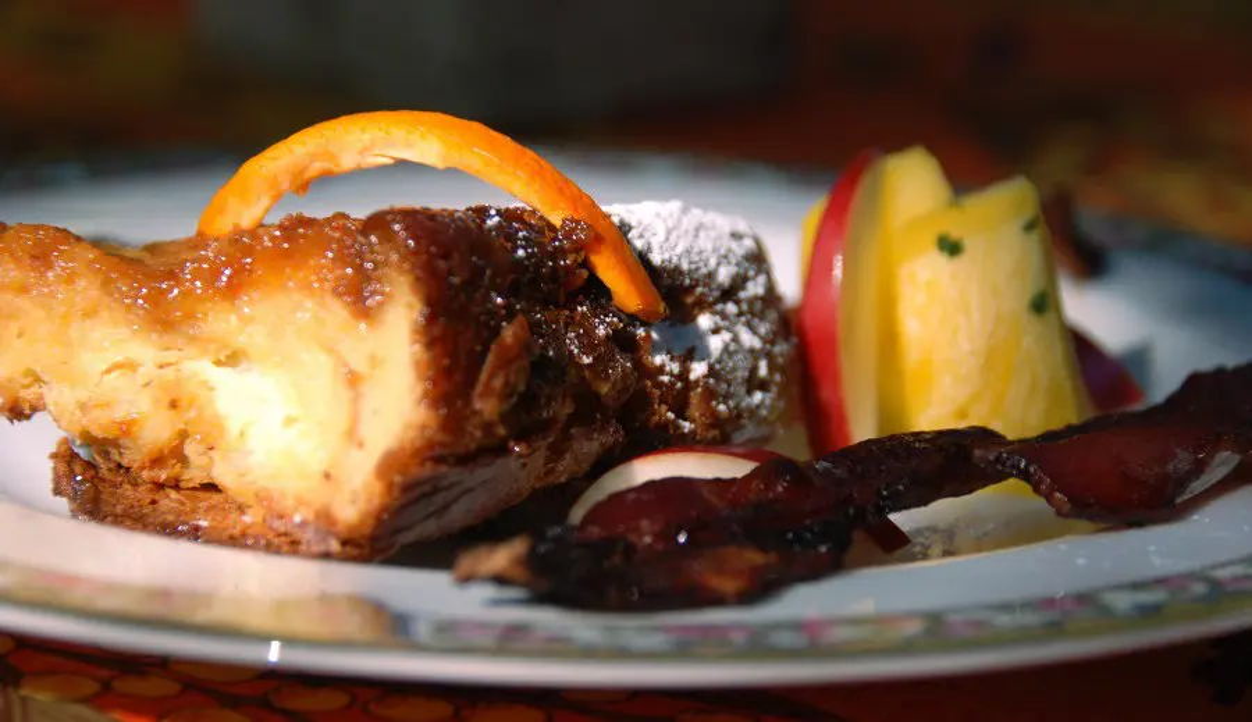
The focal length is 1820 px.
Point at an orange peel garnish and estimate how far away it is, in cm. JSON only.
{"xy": [431, 152], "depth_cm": 22.9}
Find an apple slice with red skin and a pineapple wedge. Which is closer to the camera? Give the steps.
Apple slice with red skin: at (703, 469), depth ~ 23.6 cm
Pineapple wedge: at (978, 320), depth ~ 27.7 cm
Depths: 23.6 < 27.7
Answer: apple slice with red skin
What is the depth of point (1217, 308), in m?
0.334
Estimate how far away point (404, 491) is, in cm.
21.0
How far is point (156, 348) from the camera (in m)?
0.224
